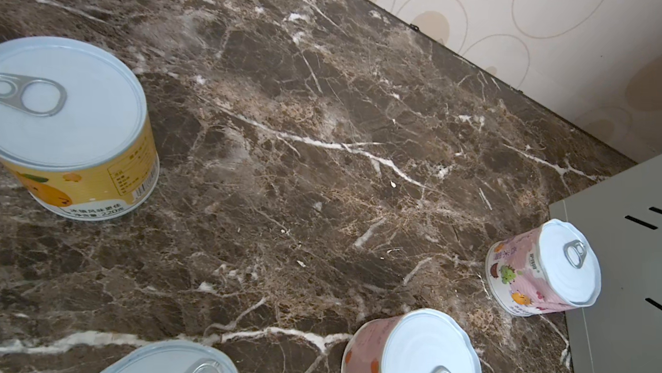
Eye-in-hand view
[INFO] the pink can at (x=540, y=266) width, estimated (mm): 95
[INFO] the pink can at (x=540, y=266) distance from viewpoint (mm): 269
